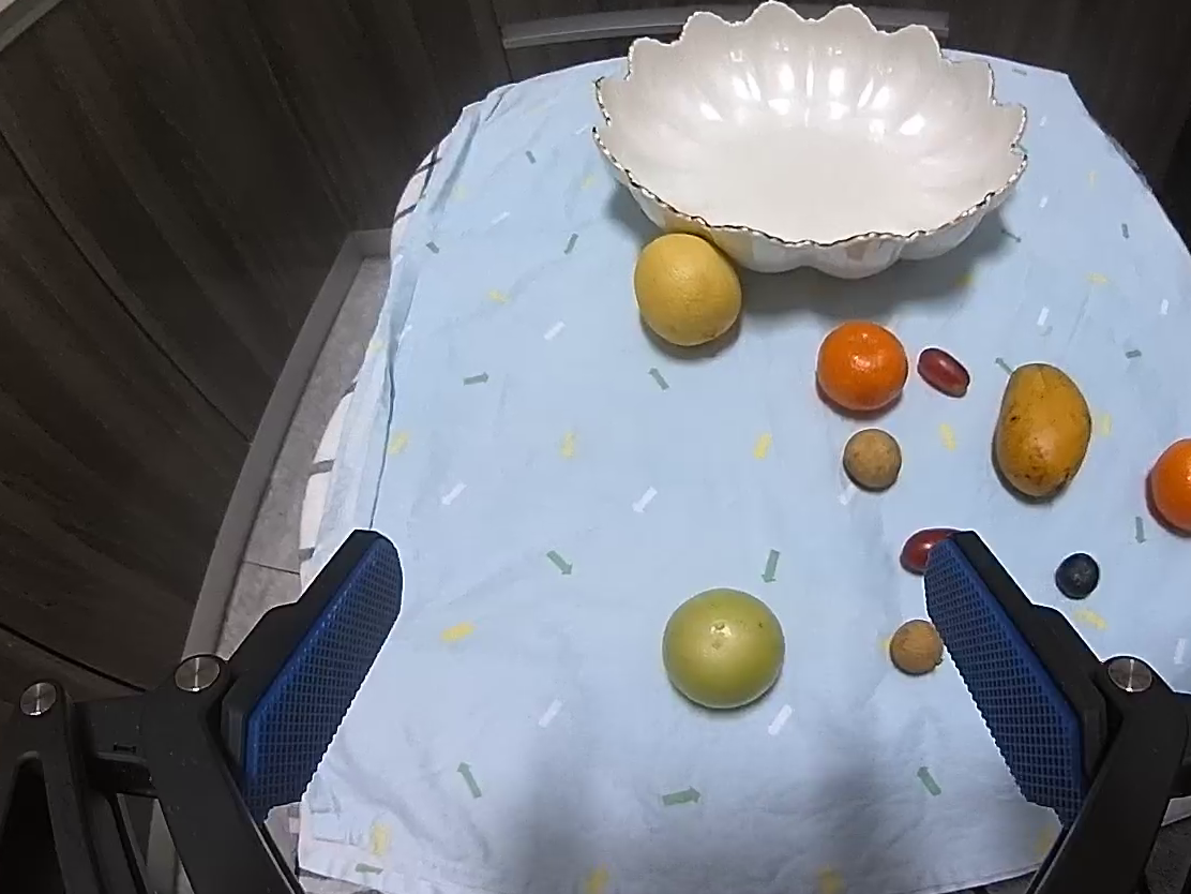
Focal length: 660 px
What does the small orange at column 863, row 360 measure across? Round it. 2in
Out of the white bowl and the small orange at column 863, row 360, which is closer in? the small orange
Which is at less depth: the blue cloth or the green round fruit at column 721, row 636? the green round fruit
